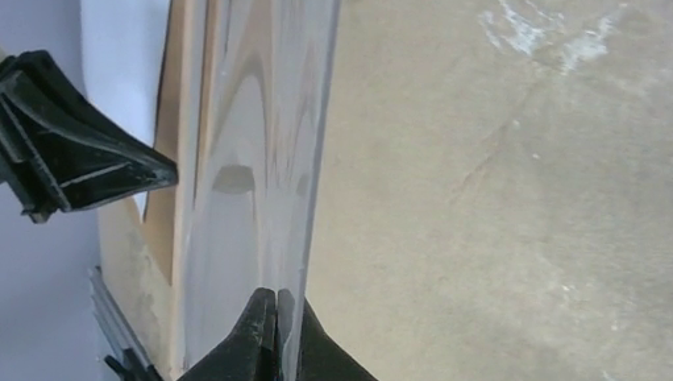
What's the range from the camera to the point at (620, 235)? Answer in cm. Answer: ~16.1 cm
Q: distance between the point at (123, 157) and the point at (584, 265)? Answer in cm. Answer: ~30.2 cm
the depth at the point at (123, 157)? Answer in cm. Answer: ~37.8 cm
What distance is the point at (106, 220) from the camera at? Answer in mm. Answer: ~694 mm
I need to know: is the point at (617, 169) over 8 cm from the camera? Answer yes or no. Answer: yes
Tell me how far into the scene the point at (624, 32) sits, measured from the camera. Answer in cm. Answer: ~15.6 cm
